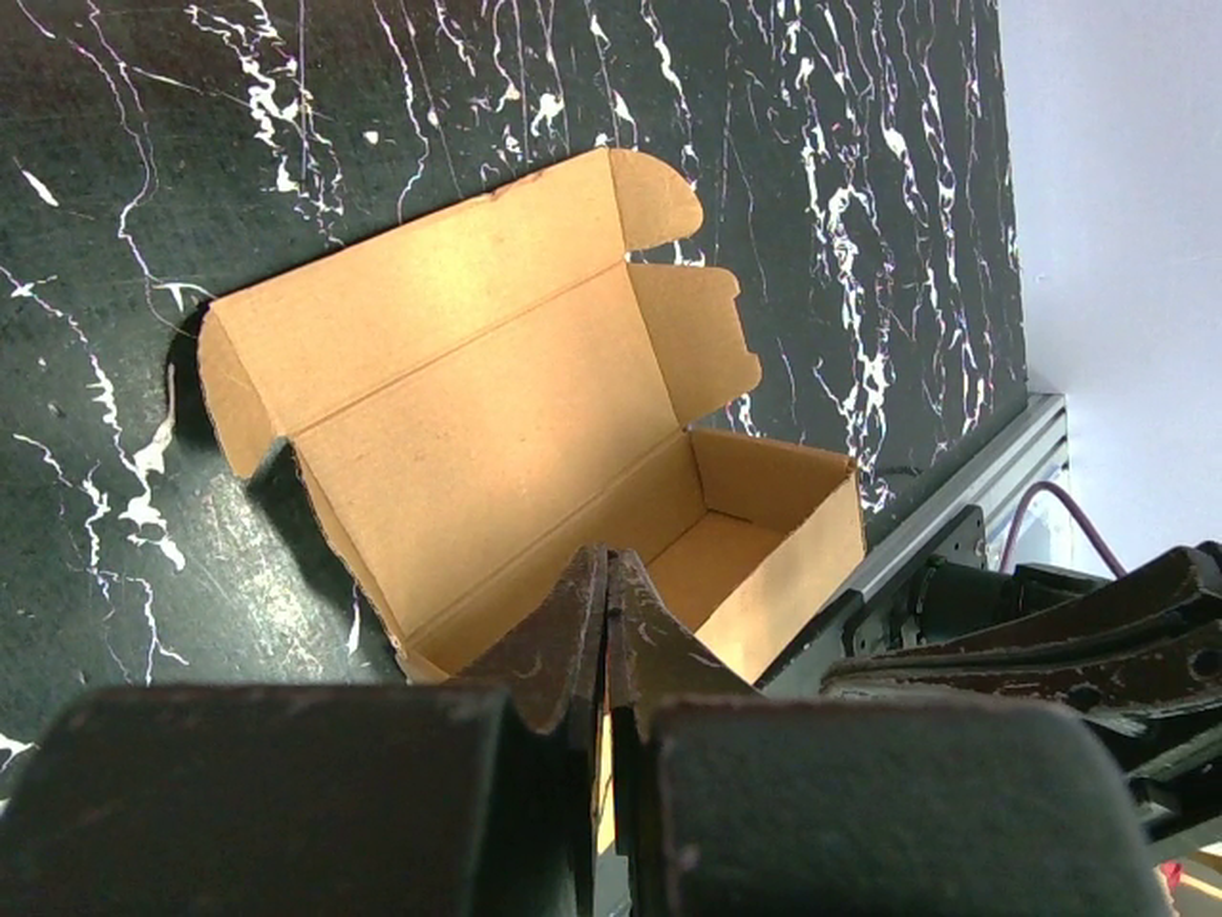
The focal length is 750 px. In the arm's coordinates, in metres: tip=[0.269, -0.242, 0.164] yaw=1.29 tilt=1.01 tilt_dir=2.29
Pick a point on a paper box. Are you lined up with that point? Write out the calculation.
Paper box: pixel (485, 386)
Going straight down, the gripper lands at: (325, 493)
Gap right in the image ≈ 0.067 m
Gap up in the image ≈ 0.040 m
Image right, in the arm's axes = (cos(yaw), sin(yaw)) = (cos(1.29), sin(1.29)) = (0.277, 0.961)
Image up, in the arm's axes = (-sin(yaw), cos(yaw)) = (-0.961, 0.277)
Move = gap right · image right + gap up · image up = 0.067 · (0.277, 0.961) + 0.040 · (-0.961, 0.277) = (-0.020, 0.075) m
Goal = tip + move = (0.269, -0.242) + (-0.020, 0.075) = (0.249, -0.167) m
Distance to move = √((-0.020)² + 0.075²) = 0.078 m
Lined up (within 0.02 m)? 0.078 ≥ 0.02, so no
